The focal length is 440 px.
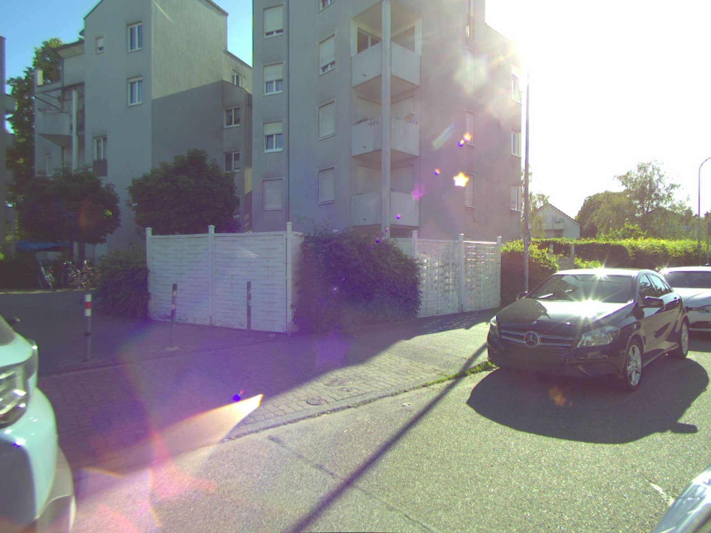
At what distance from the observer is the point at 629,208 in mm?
51592

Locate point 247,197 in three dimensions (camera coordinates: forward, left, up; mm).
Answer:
(27073, 6654, 4054)

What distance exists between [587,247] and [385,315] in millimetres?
15037

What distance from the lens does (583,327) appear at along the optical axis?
5.17m

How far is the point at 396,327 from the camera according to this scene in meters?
9.02

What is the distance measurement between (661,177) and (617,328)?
57419mm

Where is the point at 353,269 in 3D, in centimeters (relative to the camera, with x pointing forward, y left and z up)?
(856, 4, -6)

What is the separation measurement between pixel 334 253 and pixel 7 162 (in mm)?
42970

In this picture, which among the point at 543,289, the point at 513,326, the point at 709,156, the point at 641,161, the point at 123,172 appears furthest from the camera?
the point at 641,161

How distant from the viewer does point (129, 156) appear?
22.9 metres

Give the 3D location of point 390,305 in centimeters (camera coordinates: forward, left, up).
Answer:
(929, -73, -80)

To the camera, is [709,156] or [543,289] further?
[709,156]

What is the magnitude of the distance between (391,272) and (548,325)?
419 cm

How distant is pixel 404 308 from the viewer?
9.63 m

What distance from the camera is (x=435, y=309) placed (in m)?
10.9

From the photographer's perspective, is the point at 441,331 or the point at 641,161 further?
the point at 641,161

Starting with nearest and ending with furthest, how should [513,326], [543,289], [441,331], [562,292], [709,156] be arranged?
[513,326] < [543,289] < [562,292] < [441,331] < [709,156]

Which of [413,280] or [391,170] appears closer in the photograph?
[413,280]

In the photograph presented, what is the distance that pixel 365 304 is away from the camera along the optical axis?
8.77m

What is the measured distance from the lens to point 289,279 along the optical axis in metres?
8.10

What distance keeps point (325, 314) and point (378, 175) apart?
11.7 meters

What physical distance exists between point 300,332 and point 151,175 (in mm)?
10274

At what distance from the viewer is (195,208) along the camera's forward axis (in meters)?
15.5
